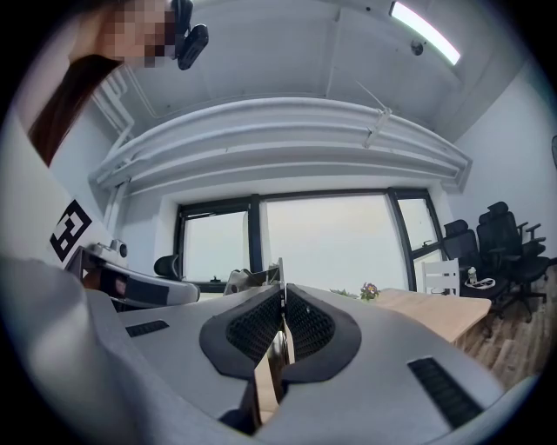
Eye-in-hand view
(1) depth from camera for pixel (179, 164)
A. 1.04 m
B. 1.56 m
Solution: A.
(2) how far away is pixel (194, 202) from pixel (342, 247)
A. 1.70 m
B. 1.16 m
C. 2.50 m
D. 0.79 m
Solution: A.
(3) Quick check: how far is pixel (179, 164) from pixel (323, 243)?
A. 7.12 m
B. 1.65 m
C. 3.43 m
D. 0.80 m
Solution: B.
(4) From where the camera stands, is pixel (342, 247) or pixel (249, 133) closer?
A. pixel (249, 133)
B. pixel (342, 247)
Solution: A.
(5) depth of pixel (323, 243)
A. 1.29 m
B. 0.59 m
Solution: A.
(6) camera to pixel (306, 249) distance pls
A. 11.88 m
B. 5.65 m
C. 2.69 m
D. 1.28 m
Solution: D.
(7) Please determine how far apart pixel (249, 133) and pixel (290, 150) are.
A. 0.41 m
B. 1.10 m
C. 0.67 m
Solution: A.
